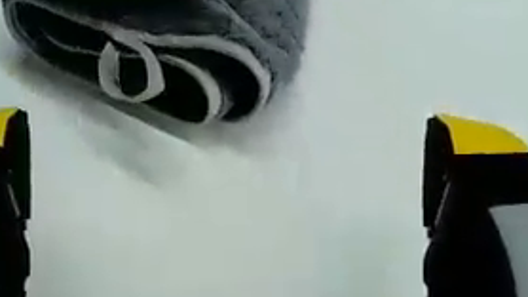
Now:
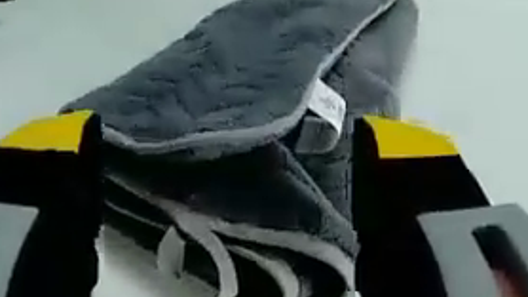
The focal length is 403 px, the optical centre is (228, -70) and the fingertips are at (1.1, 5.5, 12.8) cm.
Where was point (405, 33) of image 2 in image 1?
out of view
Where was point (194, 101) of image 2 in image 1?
out of view
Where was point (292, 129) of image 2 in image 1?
out of view
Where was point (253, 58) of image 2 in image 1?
out of view
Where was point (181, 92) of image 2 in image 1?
out of view
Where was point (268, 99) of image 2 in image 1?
out of view
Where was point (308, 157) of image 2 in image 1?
out of view
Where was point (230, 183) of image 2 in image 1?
[156, 7]
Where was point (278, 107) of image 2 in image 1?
out of view
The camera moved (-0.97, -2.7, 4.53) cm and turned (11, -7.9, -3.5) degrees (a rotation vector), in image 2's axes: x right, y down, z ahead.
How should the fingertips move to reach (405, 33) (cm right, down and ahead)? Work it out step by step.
In image 1: out of view, so can't triangulate
Depth ≈ 30.1 cm
Right of the camera ≈ 14.6 cm
Down from the camera ≈ 8.4 cm
From the fingertips = (right, down, depth) − fingertips = (14.6, 8.4, 30.1) − (1.1, 5.5, 12.8) = (13.5, 2.9, 17.3) cm
Would the fingertips close on that exact spot? no
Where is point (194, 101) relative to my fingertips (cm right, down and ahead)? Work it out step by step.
In image 1: out of view, so can't triangulate
Depth ≈ 17.6 cm
Right of the camera ≈ -1.6 cm
Down from the camera ≈ 8.0 cm
From the fingertips = (right, down, depth) − fingertips = (-1.6, 8.0, 17.6) − (1.1, 5.5, 12.8) = (-2.7, 2.5, 4.8) cm
Would the fingertips close on that exact spot? no
